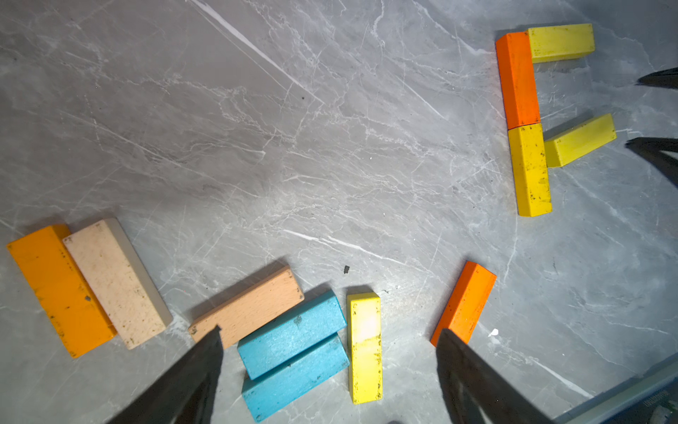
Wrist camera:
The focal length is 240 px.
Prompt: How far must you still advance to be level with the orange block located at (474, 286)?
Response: approx. 11.8 cm

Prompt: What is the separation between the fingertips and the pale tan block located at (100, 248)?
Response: approx. 18.5 cm

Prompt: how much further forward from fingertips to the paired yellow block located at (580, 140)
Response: approx. 20.3 cm

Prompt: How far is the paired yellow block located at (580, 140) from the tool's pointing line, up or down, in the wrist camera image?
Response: 3.2 cm up

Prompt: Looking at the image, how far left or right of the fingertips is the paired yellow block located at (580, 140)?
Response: 27.6 cm right

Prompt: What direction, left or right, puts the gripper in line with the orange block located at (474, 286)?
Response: right

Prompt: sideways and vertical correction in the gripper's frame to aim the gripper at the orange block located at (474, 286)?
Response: 14.4 cm right and 8.6 cm down

